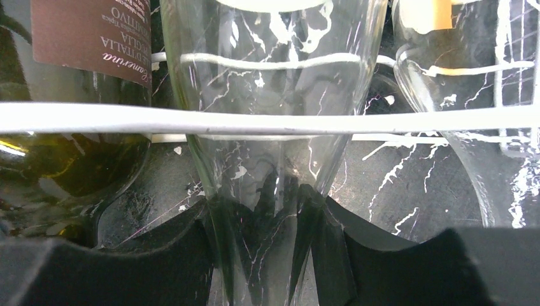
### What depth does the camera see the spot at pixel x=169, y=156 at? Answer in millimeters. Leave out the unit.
153

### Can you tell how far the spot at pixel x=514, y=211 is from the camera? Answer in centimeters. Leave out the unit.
16.3

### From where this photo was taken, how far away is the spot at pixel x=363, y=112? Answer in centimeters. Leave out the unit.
16.1

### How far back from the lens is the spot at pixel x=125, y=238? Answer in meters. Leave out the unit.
0.152

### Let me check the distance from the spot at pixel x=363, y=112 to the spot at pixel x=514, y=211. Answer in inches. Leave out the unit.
4.3

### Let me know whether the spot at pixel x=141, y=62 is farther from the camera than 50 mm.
yep

